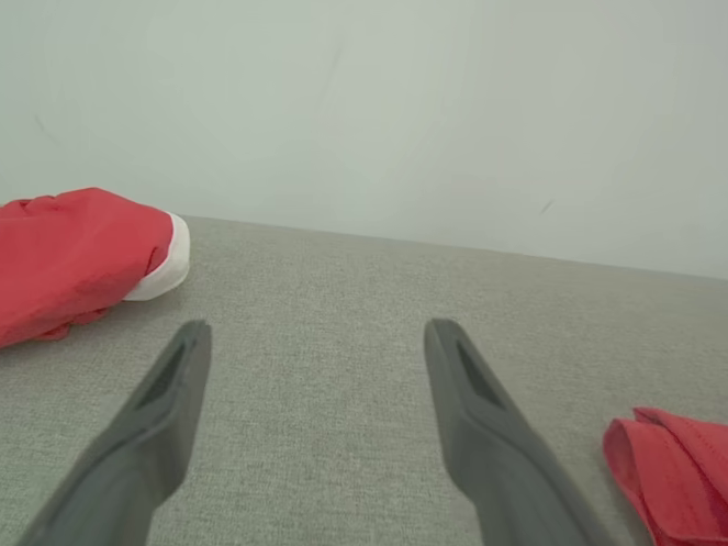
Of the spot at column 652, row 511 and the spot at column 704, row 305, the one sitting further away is the spot at column 704, row 305.
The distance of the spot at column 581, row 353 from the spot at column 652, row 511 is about 13 cm.
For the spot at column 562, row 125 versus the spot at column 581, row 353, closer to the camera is the spot at column 581, row 353.
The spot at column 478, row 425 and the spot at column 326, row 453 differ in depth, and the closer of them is the spot at column 478, row 425.
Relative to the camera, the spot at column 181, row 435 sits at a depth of 8 cm.
